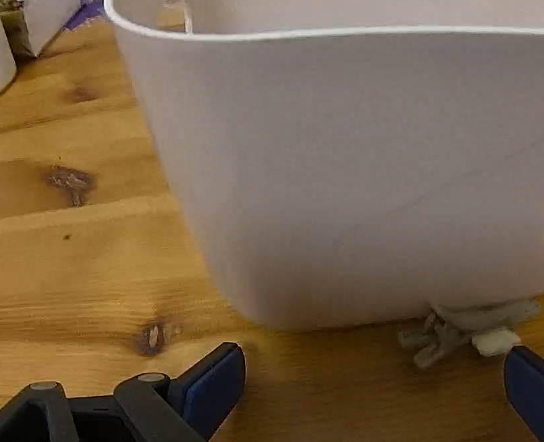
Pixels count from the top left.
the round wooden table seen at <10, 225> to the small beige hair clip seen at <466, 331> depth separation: 7.4 centimetres.
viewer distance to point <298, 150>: 9.3 centimetres.
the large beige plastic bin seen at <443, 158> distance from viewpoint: 9.5 centimetres.
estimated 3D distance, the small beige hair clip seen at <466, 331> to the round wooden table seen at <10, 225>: 21.5 centimetres.
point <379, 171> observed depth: 9.8 centimetres.
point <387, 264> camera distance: 12.5 centimetres.
